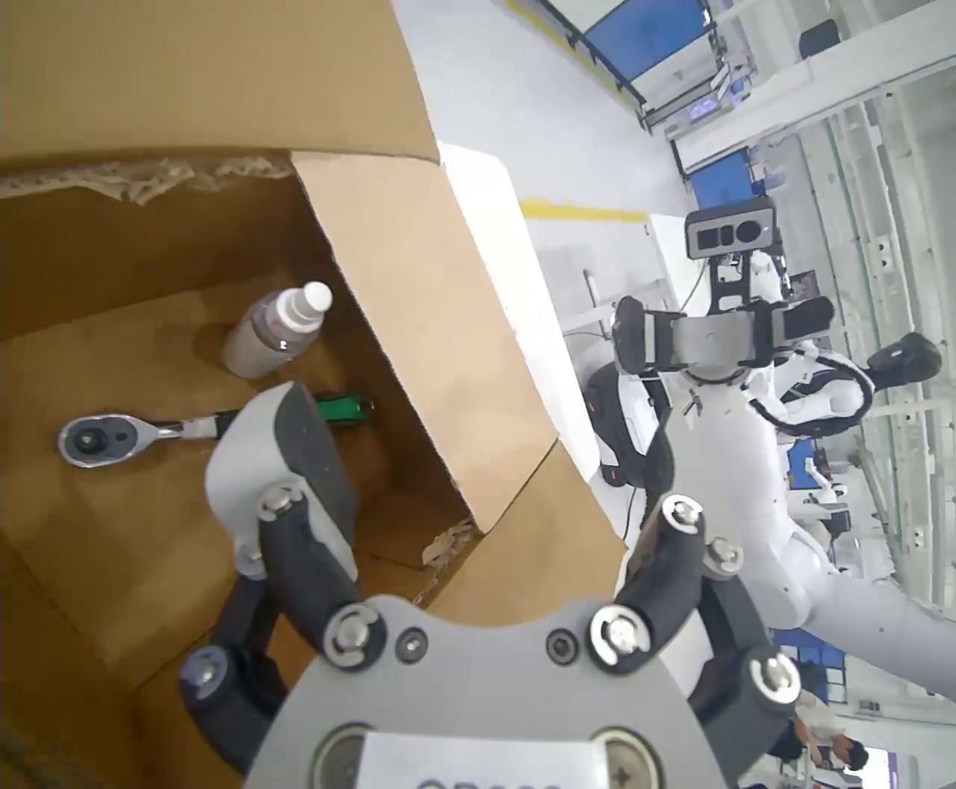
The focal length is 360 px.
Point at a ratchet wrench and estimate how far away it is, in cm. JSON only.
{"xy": [97, 440], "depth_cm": 18.5}
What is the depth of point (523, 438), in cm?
26.3
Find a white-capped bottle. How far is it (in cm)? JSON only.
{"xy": [272, 337], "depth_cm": 20.7}
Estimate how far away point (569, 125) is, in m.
2.56
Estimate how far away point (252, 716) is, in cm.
5.7
